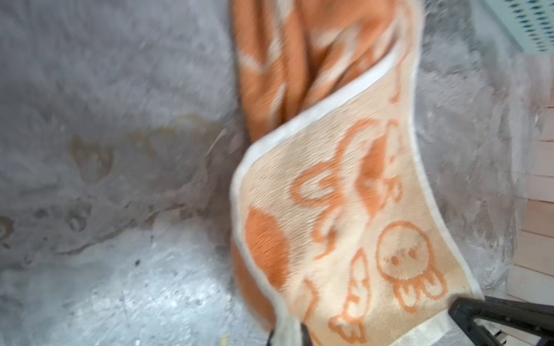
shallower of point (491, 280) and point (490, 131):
Point (490, 131)
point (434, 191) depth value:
28.5 cm
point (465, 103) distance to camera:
30.1 cm
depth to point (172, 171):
12.7 cm
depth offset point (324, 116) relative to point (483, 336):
-5.9 cm
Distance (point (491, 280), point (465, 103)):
32.6 cm
